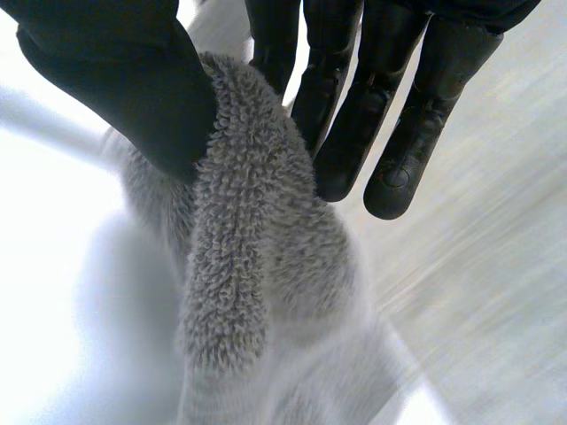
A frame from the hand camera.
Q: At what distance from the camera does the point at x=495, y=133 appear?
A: About 62.9 centimeters.
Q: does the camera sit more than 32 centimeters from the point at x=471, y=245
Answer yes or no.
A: Yes.
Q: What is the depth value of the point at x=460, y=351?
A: About 57.4 centimeters.
